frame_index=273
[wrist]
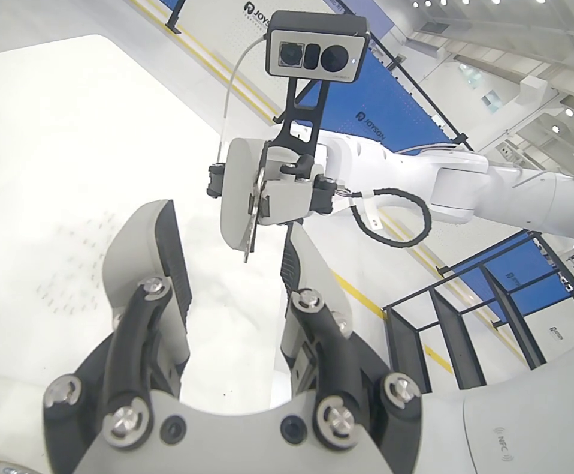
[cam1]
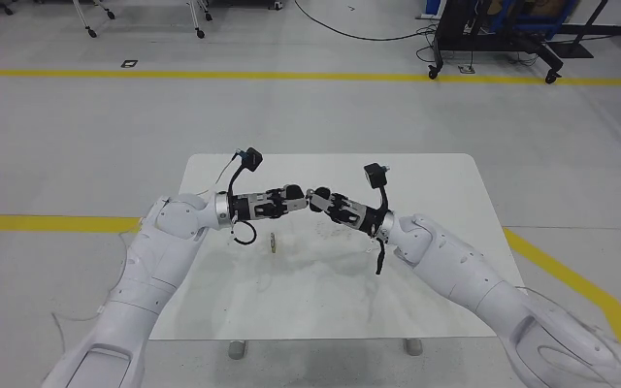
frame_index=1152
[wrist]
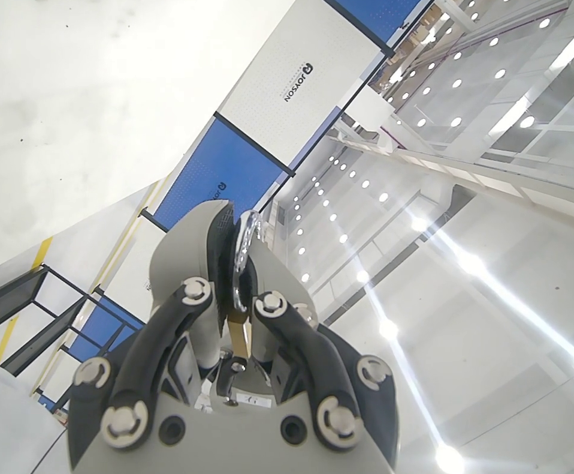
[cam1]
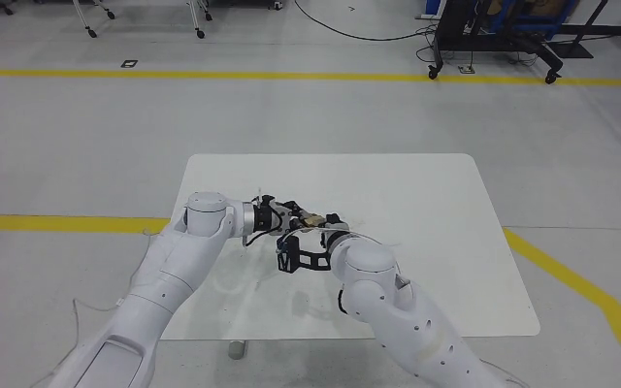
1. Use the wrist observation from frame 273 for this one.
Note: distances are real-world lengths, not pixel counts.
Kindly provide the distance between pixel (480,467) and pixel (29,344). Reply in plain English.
I get 0.531 m.
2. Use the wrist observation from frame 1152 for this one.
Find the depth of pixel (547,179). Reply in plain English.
I'd say 6.395 m.
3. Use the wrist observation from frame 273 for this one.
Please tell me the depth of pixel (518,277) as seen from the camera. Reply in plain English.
4.516 m from the camera.
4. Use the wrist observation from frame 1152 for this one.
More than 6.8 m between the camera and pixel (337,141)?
yep
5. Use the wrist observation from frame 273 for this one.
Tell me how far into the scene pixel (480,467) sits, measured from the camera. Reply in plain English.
Pixel (480,467) sits about 0.371 m away.
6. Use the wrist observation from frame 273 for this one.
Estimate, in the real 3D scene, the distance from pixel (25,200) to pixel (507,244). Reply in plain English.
5.045 m or so.
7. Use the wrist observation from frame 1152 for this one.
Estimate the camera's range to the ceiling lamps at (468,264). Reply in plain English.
That's 8.019 m.
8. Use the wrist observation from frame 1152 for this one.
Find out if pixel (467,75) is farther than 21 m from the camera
nope
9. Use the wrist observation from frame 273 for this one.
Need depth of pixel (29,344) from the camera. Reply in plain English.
0.219 m or so.
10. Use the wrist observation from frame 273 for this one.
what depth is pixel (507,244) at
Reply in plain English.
That's 4.157 m.
